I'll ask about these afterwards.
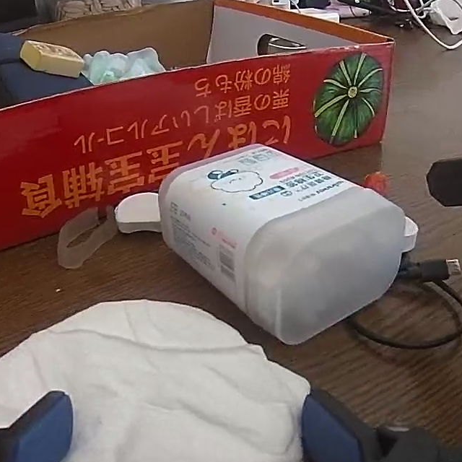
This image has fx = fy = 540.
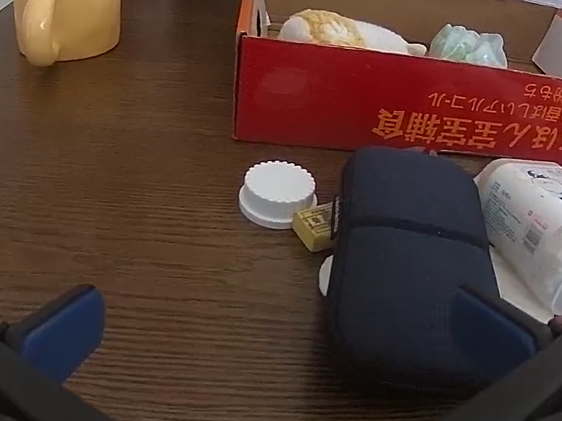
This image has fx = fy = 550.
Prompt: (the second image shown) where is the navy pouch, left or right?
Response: Right.

